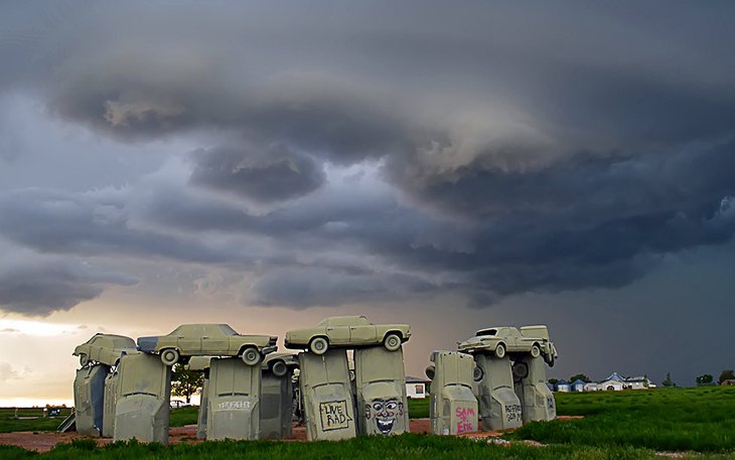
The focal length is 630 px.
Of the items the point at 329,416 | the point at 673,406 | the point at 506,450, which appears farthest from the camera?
the point at 673,406

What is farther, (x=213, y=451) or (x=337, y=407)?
(x=337, y=407)

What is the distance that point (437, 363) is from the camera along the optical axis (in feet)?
107

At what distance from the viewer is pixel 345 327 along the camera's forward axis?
99.8 feet

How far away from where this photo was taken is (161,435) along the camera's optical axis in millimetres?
29969

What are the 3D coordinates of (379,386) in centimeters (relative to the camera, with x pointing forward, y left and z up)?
(3061, -56, -756)

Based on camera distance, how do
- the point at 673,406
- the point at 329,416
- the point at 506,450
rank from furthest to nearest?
the point at 673,406, the point at 329,416, the point at 506,450

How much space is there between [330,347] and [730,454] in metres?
17.0

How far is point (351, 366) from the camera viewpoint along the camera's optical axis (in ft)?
151

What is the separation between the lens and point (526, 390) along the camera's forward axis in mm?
39781

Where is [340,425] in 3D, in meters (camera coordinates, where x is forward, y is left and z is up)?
(29.20, 1.23, -9.02)

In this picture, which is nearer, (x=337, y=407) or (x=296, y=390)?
(x=337, y=407)

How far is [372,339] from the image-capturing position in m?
30.6

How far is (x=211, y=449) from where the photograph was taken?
23406 millimetres

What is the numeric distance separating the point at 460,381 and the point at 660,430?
31.9ft

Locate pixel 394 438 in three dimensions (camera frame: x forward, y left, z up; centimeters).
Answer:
(2470, -104, -814)

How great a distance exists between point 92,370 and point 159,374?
12.8 metres

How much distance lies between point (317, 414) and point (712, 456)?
16.2 m

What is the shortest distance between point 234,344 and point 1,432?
2760 centimetres

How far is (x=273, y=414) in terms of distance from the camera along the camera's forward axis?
3556cm

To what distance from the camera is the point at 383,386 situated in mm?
30594

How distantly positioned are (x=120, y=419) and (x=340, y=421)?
10.4 m

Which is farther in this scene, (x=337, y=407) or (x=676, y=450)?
(x=337, y=407)
